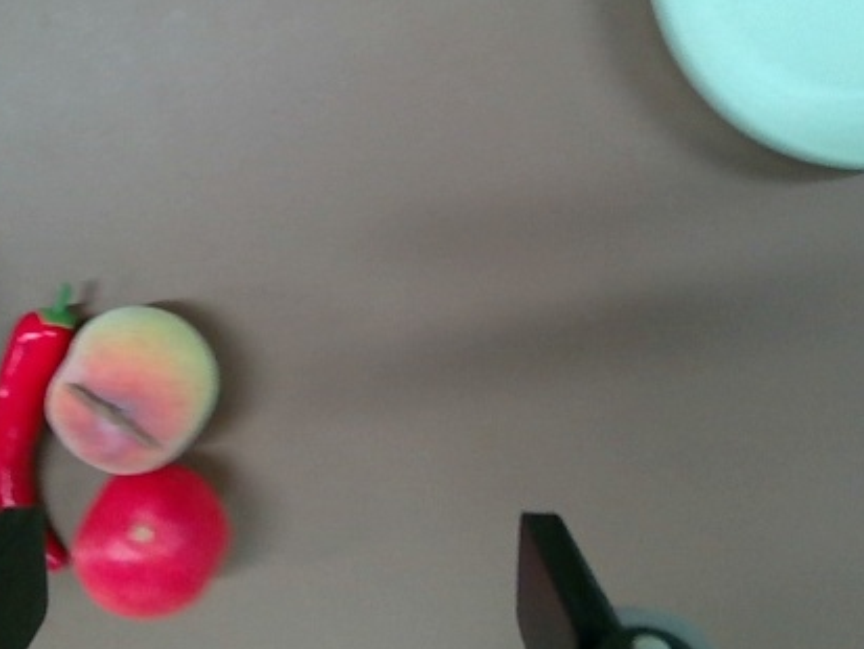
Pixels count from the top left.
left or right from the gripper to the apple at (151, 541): Left.
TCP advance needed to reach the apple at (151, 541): 21.9 cm.
